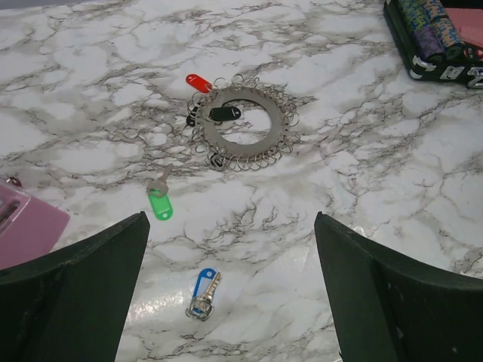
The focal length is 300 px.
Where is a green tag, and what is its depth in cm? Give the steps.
Position in the image: (161, 205)
Edges: (158, 197), (166, 219)
Size in pixels = √((166 − 158)² + (219 − 197)²) = 23 px
Physical size ≈ 3.1 cm
Distance = focal length × physical size ÷ size in pixels = 300 × 3.1 ÷ 23 = 40.4 cm
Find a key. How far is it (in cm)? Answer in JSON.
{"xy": [156, 188], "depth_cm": 38.1}
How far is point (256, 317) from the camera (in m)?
0.321
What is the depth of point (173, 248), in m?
0.349
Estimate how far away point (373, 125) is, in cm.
45.7
